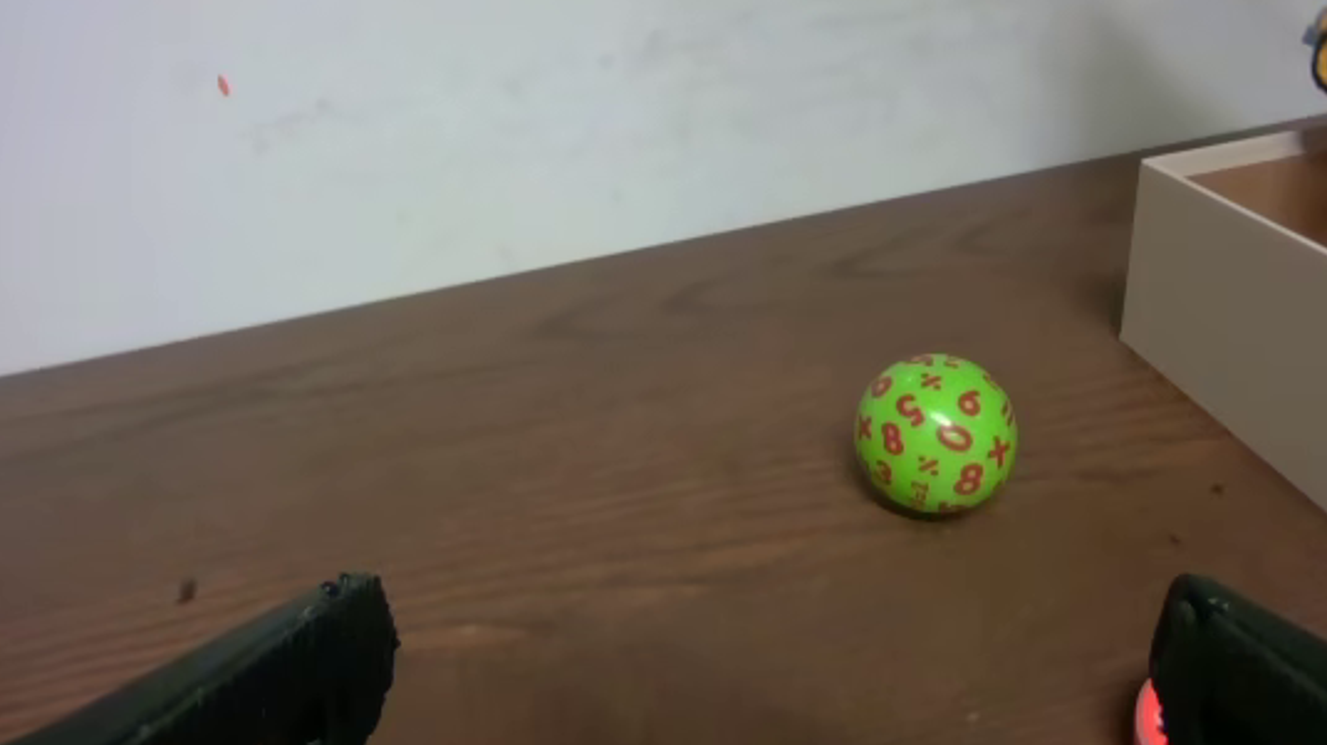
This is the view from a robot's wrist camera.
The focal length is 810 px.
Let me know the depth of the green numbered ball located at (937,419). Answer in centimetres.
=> Around 30.9 cm.
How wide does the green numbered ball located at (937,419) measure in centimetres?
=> roughly 6.3 cm
